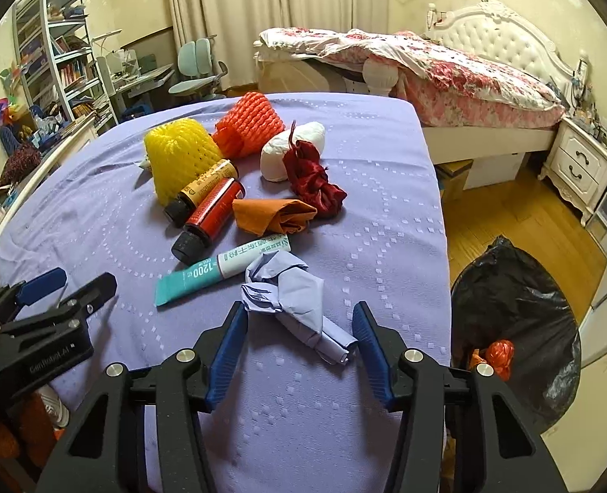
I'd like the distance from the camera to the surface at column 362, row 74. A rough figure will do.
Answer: The distance from the camera to the surface at column 362, row 74 is 54 centimetres.
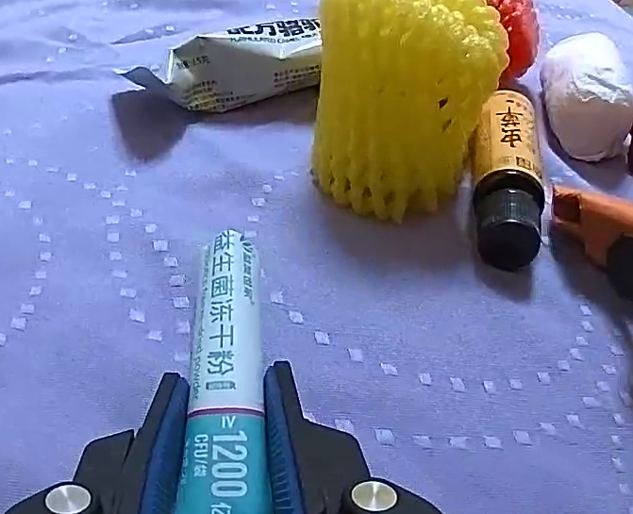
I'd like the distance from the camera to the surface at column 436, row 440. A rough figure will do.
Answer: The distance from the camera to the surface at column 436, row 440 is 13 centimetres.
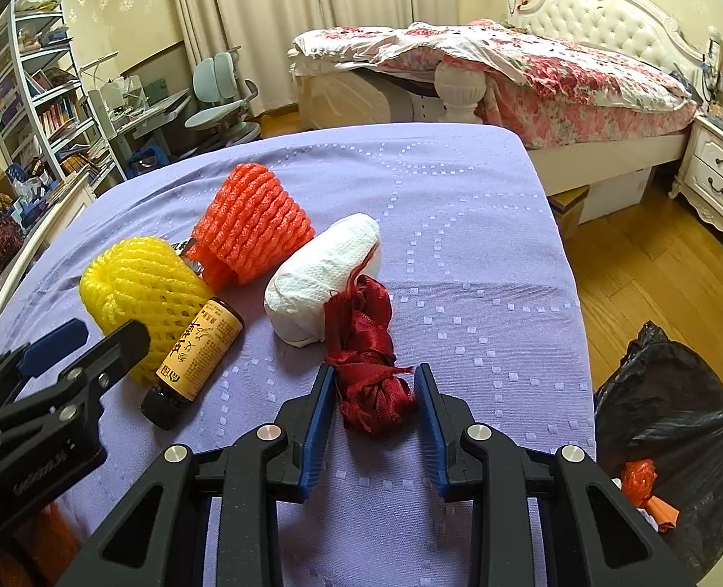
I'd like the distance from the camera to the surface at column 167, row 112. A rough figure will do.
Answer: The distance from the camera to the surface at column 167, row 112 is 145 centimetres.
